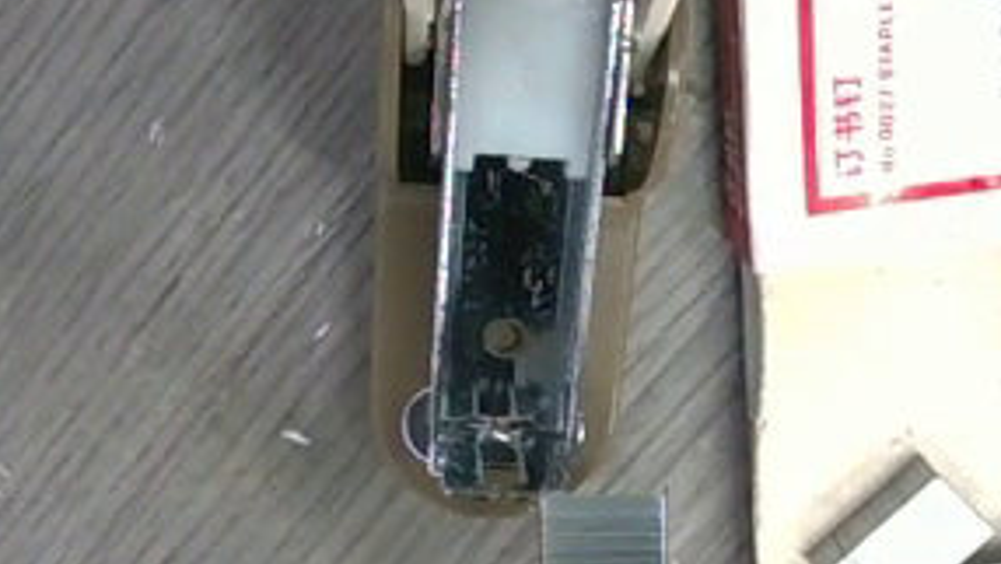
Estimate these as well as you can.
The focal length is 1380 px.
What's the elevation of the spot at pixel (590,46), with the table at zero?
Approx. 2.4 cm
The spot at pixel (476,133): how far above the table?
Approx. 2.2 cm
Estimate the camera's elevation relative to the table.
Approx. 14.7 cm
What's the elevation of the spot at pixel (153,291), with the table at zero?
Approx. 0.0 cm
